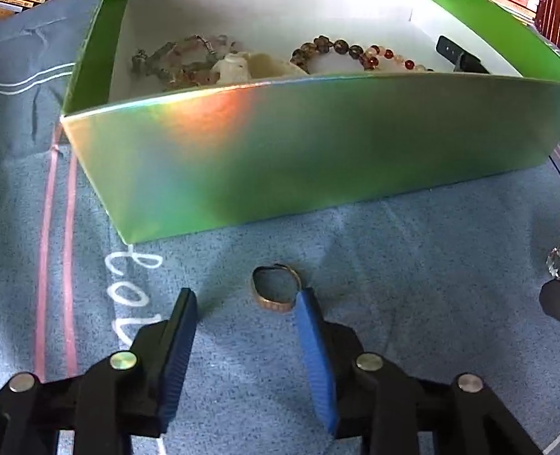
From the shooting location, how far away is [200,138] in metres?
0.099

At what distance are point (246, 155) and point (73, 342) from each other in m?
0.100

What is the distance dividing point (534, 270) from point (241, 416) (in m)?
0.164

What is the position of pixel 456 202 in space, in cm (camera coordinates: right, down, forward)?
(9.6, -1.2, 17.0)

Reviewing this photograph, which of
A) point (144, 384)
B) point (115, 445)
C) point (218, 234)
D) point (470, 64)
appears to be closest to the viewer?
point (115, 445)

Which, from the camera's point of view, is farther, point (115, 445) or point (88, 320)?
point (88, 320)

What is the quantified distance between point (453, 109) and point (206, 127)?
95mm

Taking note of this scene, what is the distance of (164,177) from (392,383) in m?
0.092

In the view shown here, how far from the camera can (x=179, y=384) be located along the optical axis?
3.36 inches

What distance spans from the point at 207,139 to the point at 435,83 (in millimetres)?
81

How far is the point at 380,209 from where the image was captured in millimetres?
163

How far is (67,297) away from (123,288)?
1.04 inches

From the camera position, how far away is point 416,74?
9.9cm

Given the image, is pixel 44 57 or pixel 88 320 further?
pixel 44 57

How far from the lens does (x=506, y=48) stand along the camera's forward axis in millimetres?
195

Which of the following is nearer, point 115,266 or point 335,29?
point 115,266

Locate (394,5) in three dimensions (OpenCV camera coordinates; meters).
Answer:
(0.116, -0.209, 0.268)

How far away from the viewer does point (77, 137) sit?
84mm

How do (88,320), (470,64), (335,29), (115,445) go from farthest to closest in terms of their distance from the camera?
(335,29) → (470,64) → (88,320) → (115,445)

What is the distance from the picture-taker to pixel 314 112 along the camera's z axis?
0.103 meters

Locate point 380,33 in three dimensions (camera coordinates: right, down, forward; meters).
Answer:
(0.094, -0.170, 0.263)

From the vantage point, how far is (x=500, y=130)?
0.462ft

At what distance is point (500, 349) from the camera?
0.127 meters
